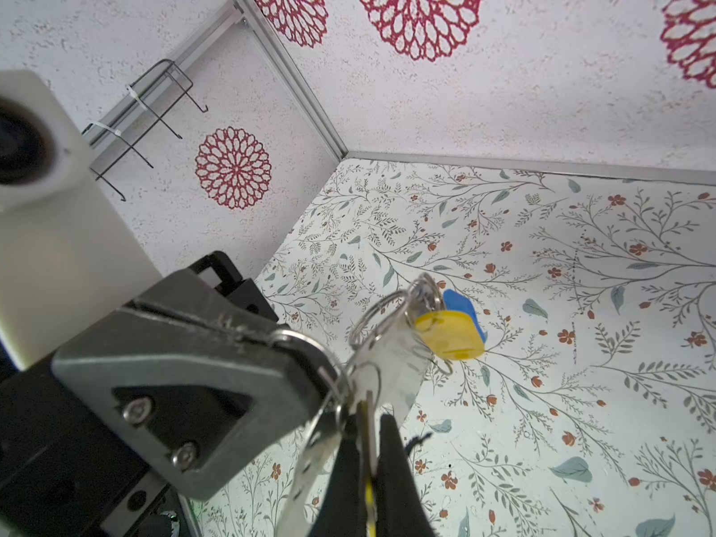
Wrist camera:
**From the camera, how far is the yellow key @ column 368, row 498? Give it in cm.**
around 6.8 centimetres

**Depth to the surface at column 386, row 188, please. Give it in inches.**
around 25.5 inches

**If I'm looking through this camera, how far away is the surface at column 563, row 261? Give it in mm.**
around 378 millimetres

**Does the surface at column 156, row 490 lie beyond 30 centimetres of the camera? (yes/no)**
no

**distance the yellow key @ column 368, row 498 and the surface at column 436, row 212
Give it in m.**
around 0.511 metres

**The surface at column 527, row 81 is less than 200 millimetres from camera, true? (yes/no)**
no

